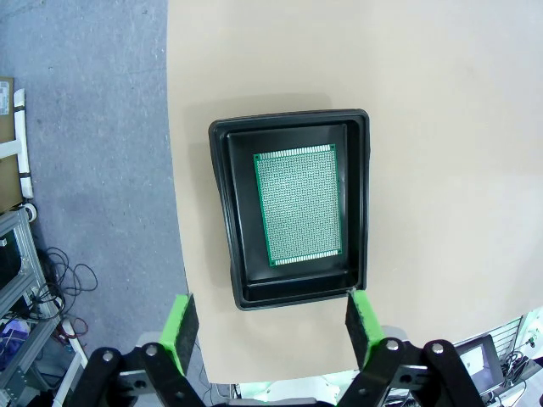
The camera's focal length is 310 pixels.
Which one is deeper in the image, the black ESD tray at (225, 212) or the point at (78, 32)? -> The point at (78, 32).
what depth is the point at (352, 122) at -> About 25.7 centimetres.
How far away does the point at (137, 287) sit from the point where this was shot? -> About 128.1 centimetres.
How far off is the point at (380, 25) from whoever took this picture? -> About 25.5 centimetres.
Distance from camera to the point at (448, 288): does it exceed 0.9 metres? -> No.
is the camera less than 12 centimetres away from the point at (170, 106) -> No.
